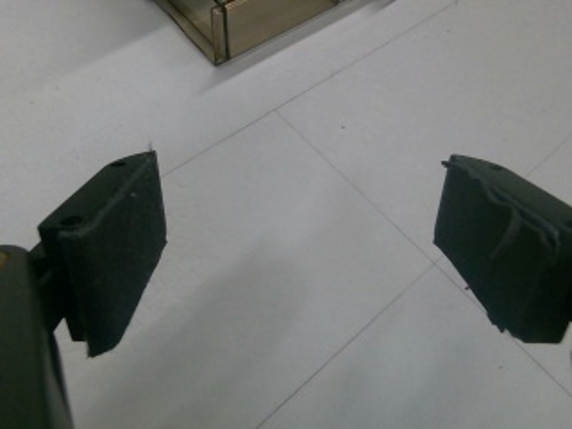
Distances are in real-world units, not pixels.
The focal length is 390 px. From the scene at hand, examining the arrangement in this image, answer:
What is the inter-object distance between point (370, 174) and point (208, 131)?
0.234ft

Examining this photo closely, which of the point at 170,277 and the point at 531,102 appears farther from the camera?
the point at 531,102

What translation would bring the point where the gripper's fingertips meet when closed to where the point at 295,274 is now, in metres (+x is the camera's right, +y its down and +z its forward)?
(0.002, 0.026, 0.032)

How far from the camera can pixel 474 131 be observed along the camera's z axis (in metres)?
0.176

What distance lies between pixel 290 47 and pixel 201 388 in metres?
0.160

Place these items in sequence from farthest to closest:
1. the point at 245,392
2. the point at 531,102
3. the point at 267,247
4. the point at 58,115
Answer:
the point at 531,102, the point at 58,115, the point at 267,247, the point at 245,392

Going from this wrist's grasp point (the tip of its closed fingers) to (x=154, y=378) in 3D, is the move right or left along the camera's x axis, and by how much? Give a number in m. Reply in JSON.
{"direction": "left", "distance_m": 0.043}

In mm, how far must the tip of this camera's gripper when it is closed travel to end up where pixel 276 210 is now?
44

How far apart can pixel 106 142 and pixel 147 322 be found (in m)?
0.080

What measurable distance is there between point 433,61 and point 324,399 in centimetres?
16.6

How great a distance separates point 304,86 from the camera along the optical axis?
0.599ft

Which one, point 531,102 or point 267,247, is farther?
point 531,102

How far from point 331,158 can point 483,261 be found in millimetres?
85

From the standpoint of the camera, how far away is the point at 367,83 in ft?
0.609

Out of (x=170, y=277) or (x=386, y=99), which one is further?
(x=386, y=99)

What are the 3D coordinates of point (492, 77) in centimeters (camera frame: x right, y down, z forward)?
(10.2, -6.7, 19.3)

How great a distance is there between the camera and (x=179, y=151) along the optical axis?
0.161 meters

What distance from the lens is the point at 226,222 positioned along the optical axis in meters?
0.147

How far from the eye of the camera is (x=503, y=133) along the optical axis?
6.95 inches

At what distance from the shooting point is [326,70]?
0.188 m

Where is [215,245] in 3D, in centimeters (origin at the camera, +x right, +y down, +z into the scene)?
(-2.6, 1.2, 14.3)

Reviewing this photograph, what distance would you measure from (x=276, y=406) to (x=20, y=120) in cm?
15.6

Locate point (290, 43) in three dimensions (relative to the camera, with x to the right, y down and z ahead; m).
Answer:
(0.002, -0.086, 0.196)

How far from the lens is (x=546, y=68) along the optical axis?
199 mm

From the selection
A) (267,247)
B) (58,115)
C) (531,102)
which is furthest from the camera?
(531,102)

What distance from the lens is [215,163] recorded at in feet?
0.522

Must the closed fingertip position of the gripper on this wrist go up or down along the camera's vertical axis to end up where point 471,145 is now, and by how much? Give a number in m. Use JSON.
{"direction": "up", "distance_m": 0.026}
